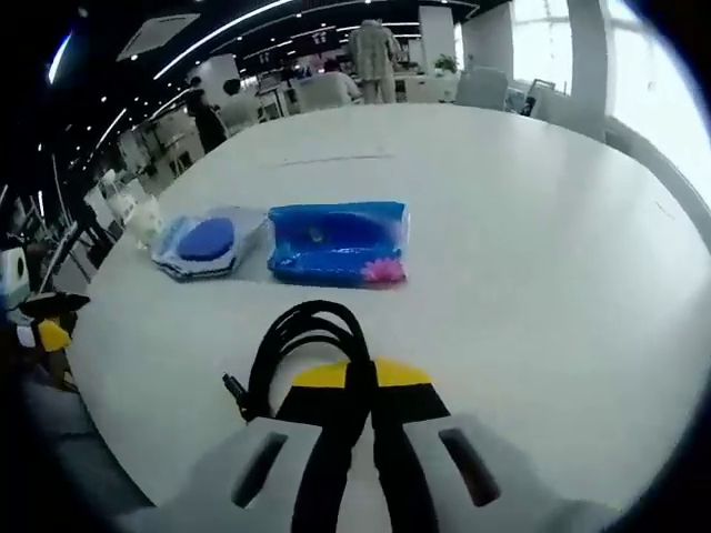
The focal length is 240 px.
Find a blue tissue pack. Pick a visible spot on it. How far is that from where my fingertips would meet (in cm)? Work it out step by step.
Where the fingertips would meet: pixel (379, 358), depth ~ 12.8 cm
Blue tissue pack: pixel (329, 244), depth ~ 21.6 cm
Ahead = object depth - fingertip depth = 21.6 - 12.8 = 8.8 cm
Right of the fingertips ~ -3.9 cm
Down from the fingertips ~ -7.2 cm
Total distance = sqrt(ahead**2 + right**2 + down**2) = sqrt(8.8**2 + (-3.9)**2 + (-7.2)**2) = 12.0 cm
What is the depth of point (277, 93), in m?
2.608
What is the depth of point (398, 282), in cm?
19.8
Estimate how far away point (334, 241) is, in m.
0.215
